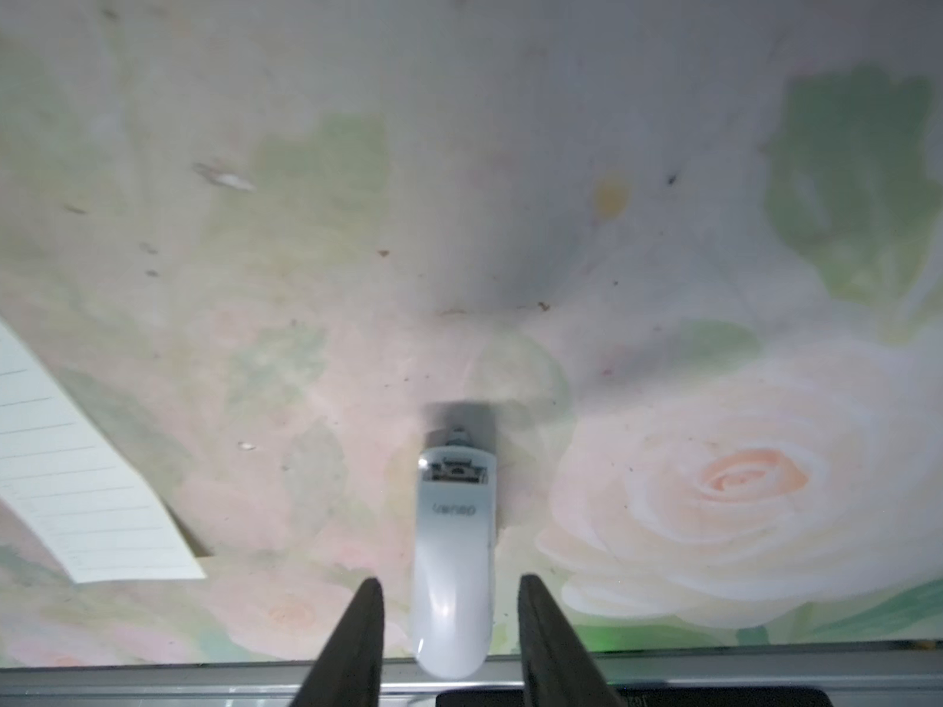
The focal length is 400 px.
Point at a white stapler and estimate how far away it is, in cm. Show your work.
Location: (455, 546)
Endpoints: (414, 552), (492, 555)
Size in the image = sqrt((492 - 414)**2 + (555 - 552)**2) = 78 px
Physical size ~ 2.1 cm
Depth = focal length * physical size / size in the image = 400 * 2.1 / 78 = 10.8 cm
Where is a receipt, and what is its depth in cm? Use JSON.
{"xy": [10, 416], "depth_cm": 13.3}
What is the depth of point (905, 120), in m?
0.072
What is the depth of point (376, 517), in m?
0.146
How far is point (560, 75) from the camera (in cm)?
7.2
